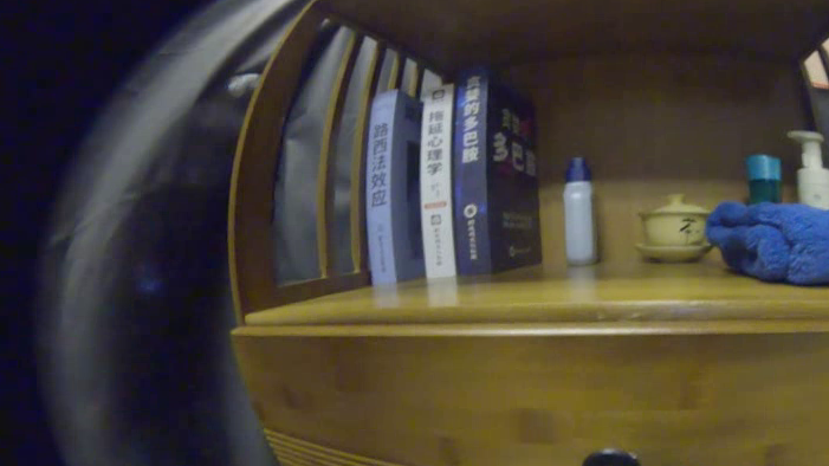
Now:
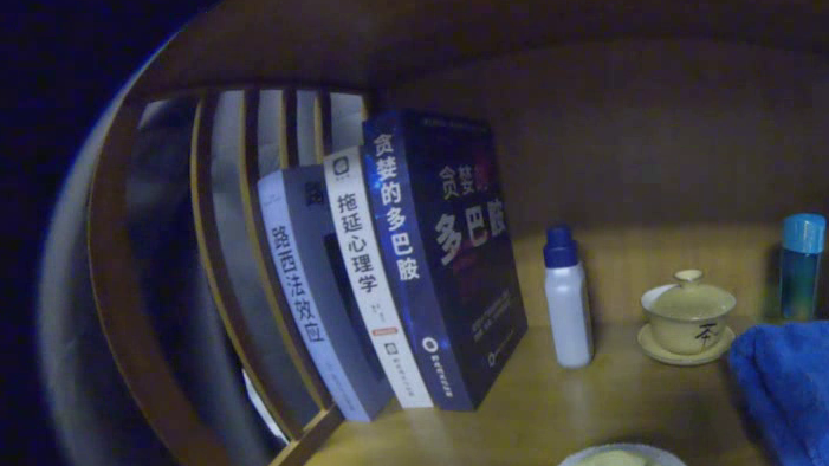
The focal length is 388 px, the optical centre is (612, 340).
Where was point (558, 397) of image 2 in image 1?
[564, 279]
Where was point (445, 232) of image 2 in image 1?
[498, 143]
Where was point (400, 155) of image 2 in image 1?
[483, 88]
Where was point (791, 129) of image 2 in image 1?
[755, 111]
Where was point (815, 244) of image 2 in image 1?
[773, 174]
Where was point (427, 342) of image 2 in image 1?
[468, 209]
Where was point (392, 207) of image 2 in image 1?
[469, 117]
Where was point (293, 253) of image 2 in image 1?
[387, 140]
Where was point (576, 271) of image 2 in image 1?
[588, 185]
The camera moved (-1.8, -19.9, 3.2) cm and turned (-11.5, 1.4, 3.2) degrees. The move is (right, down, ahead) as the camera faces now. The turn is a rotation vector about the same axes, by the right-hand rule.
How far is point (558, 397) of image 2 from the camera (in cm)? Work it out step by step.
Same point in image 1: (564, 279)
Lens distortion: too large to triangulate
Depth ≈ 30.6 cm
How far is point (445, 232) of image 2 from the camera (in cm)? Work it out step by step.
Same point in image 1: (498, 143)
Lens distortion: too large to triangulate
Depth ≈ 25.3 cm
